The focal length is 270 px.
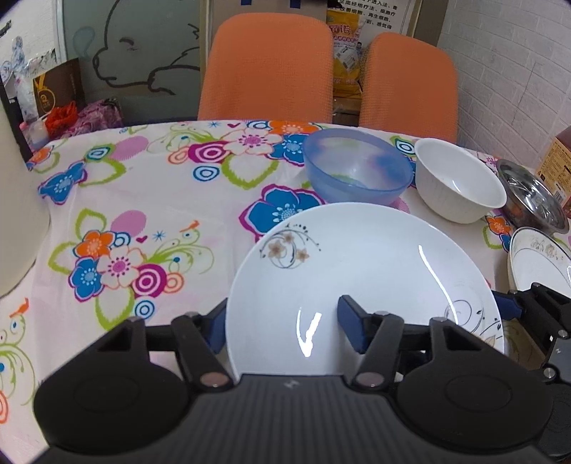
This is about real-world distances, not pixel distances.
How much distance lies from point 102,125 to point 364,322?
4.184ft

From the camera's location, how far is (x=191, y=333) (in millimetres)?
84

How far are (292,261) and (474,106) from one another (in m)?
1.048

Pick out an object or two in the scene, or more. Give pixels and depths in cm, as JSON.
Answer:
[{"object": "floral tablecloth", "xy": [149, 185], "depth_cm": 22.8}]

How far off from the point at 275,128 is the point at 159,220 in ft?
0.637

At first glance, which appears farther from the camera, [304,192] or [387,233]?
[304,192]

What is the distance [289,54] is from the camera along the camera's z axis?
0.583 metres

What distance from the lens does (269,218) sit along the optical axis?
0.214m

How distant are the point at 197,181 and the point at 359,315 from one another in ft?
0.623

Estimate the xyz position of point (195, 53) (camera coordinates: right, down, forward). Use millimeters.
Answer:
(-456, -845, 946)

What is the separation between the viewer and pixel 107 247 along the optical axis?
0.176 metres

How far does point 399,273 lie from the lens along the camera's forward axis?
0.566 feet

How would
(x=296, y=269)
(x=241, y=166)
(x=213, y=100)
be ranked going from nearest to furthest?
(x=296, y=269) < (x=241, y=166) < (x=213, y=100)

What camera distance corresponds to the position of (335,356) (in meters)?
0.141

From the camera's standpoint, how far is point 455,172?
0.267m

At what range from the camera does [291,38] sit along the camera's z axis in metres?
0.562

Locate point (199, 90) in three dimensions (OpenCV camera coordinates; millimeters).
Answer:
(-463, -715, 1094)

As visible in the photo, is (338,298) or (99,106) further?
(99,106)
